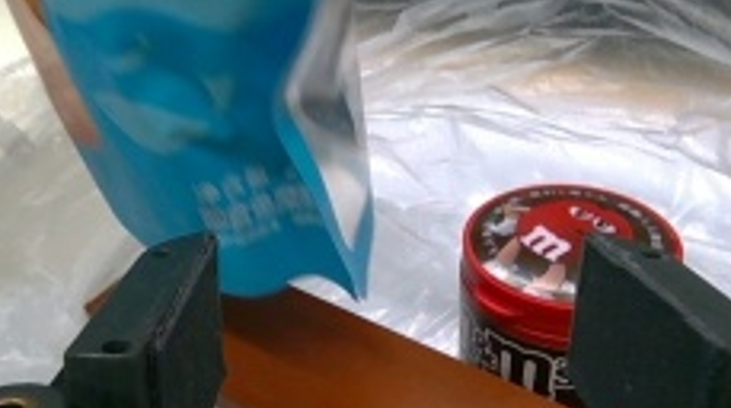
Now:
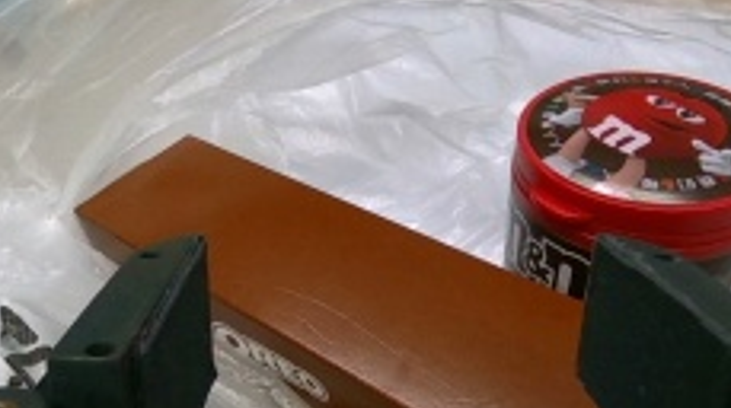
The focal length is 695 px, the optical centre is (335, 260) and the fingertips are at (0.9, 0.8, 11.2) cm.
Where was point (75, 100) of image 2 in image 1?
[82, 204]
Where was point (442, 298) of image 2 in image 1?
[400, 383]
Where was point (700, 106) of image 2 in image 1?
[613, 217]
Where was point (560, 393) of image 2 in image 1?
out of view
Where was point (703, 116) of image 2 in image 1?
[615, 225]
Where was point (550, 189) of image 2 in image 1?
[489, 290]
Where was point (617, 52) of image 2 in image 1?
[560, 154]
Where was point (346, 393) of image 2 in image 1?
out of view
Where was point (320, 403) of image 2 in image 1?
out of view
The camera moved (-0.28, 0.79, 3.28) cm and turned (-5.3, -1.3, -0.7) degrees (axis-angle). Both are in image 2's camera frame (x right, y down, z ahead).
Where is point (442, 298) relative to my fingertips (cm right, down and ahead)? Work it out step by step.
Same point in image 1: (400, 383)
Lens distortion: small
Corrected for the turn = (400, 383) rotated by (5.3, 1.3, 0.7) degrees = (414, 319)
Shift in x = 414 - 442 = -28 px
Pixels from centre = 414 - 335 = 79 px
Depth = (focal length * move right - pixels from centre * move ahead) / shift = (695 * (-0.28) - 79 * 3.28) / (-28) = (-194.6 - 259.12) / (-28) = -453.72 / (-28) = 16.2 cm
Right of the camera = (x - centre x) * depth / focal length = (442 - 335) * 16.2 / 695 = 2.5 cm
Down from the camera = (y - centre y) * depth / focal length = (298 - 260) * 16.2 / 695 = 0.9 cm
From the fingertips = (right, down, depth) - fingertips = (2.5, 0.9, 16.2) - (0.9, 0.8, 11.2) = (1.6, 0.1, 5.0) cm
Between the fingers? no
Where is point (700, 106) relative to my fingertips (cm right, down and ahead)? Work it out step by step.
Same point in image 1: (613, 217)
Lens distortion: small
Corrected for the turn = (613, 217) rotated by (5.3, 1.3, 0.7) degrees = (635, 155)
Shift in x = 635 - 700 = -65 px
Pixels from centre = 635 - 335 = 300 px
Depth = (focal length * move right - pixels from centre * move ahead) / shift = (695 * (-0.28) - 300 * 3.28) / (-65) = (-194.6 - 984) / (-65) = -1178.6 / (-65) = 18.1 cm
Right of the camera = (x - centre x) * depth / focal length = (700 - 335) * 18.1 / 695 = 9.5 cm
Down from the camera = (y - centre y) * depth / focal length = (106 - 260) * 18.1 / 695 = -4.0 cm
From the fingertips = (right, down, depth) - fingertips = (9.5, -4.0, 18.1) - (0.9, 0.8, 11.2) = (8.6, -4.8, 6.9) cm
Between the fingers? no
